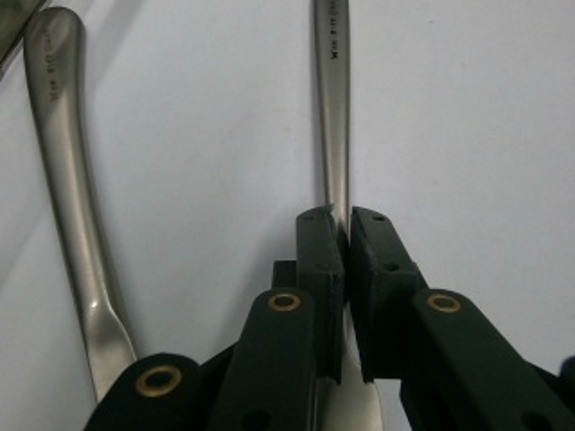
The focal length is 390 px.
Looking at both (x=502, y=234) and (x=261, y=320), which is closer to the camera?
(x=261, y=320)

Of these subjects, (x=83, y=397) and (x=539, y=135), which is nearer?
(x=83, y=397)

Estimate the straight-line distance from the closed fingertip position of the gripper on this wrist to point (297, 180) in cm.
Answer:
2.4

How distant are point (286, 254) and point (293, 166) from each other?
0.029 metres

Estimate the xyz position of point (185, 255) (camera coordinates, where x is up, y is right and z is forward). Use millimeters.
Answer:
(-12, -29, 114)

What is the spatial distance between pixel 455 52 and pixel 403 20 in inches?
0.91

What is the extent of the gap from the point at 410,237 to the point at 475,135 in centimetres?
4.4

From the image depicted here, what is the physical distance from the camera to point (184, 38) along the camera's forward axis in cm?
14.0

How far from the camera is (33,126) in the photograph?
12.7 centimetres

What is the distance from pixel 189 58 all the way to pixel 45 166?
0.058 m

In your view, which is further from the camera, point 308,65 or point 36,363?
point 308,65

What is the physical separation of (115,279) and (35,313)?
23mm

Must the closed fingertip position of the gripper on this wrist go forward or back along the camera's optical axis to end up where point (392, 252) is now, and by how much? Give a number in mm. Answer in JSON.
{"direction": "back", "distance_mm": 36}

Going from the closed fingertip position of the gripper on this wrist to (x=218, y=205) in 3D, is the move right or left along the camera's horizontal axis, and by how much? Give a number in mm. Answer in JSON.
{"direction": "left", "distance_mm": 36}

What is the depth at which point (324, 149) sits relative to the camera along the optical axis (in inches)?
4.87

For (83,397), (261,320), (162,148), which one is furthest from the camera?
(162,148)

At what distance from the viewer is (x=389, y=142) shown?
12.7 cm

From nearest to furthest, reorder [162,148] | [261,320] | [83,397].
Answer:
[261,320]
[83,397]
[162,148]

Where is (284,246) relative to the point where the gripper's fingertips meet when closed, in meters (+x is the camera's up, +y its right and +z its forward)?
(-0.002, -0.016, 0.002)

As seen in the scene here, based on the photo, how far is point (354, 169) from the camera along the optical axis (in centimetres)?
12.3

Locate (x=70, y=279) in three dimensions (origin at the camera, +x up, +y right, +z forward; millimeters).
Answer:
(-17, -59, 108)

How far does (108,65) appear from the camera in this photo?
13.6cm

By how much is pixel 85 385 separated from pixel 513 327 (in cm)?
11.7

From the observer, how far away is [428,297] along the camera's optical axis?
69mm

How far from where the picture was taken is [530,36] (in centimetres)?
14.3

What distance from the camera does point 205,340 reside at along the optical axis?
106mm

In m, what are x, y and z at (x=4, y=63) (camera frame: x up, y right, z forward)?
(0.050, -0.093, 0.131)
